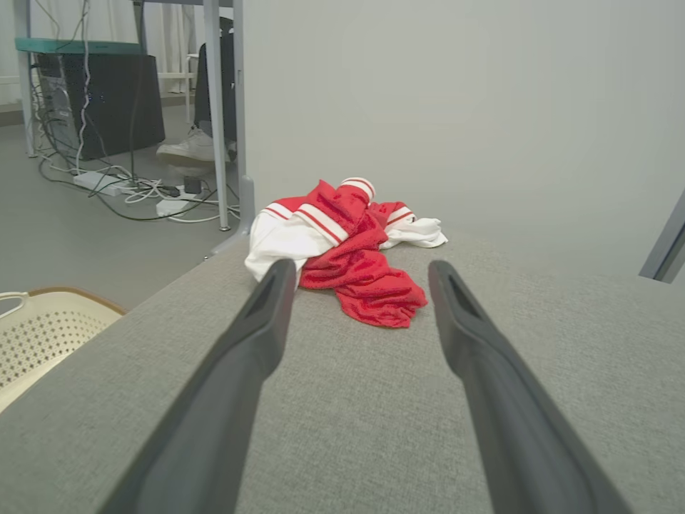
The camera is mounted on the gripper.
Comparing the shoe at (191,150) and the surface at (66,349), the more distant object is the shoe at (191,150).
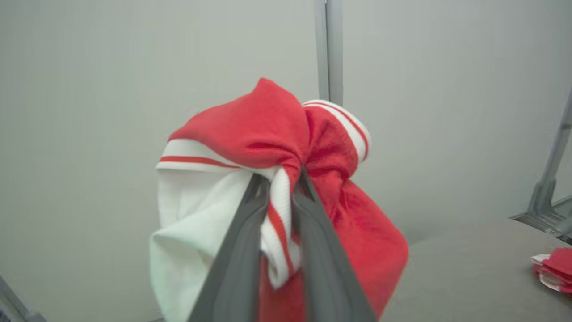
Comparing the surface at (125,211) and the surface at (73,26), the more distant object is the surface at (125,211).
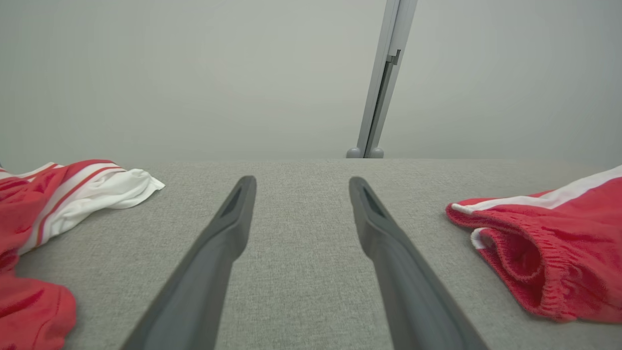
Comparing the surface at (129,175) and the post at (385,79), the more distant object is the post at (385,79).
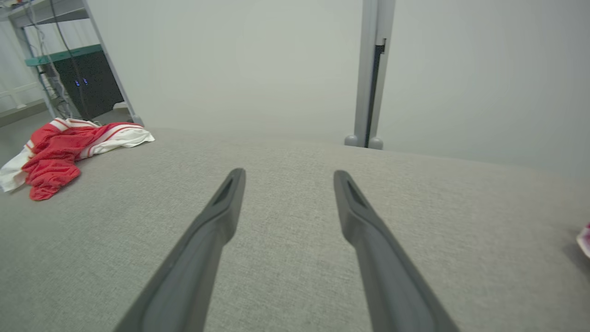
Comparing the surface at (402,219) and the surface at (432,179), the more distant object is the surface at (432,179).
